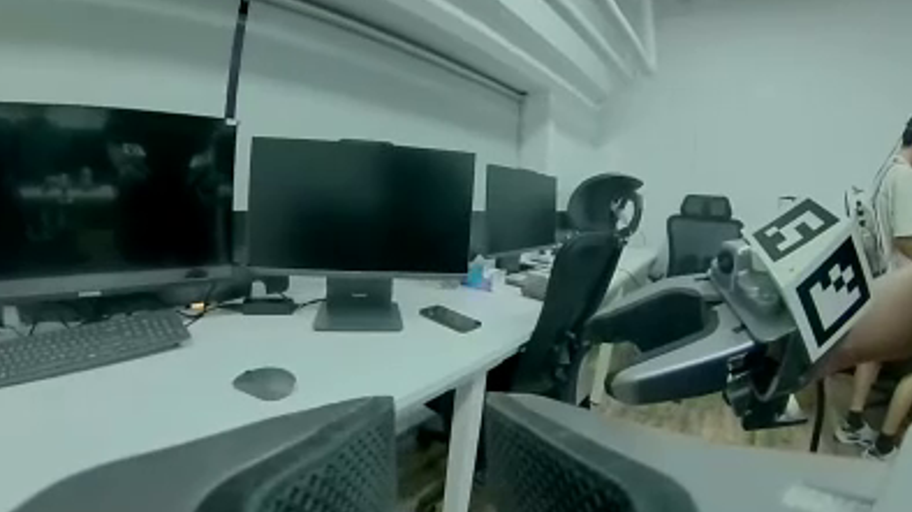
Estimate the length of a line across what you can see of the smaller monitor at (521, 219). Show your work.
Actual size ~ 31.6 cm
Endpoints: (521, 170), (521, 251)
Size in pixels = 251 - 170 = 81 px
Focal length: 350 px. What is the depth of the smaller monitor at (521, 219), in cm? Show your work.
Depth = focal length * actual size / size in pixels = 350 * 31.6 / 81 = 136.5 cm
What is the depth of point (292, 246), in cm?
78.5
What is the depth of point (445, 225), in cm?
85.9
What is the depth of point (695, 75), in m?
2.34
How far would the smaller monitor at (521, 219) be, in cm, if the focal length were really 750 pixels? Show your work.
Depth = focal length * actual size / size in pixels = 750 * 31.6 / 81 = 292.6 cm
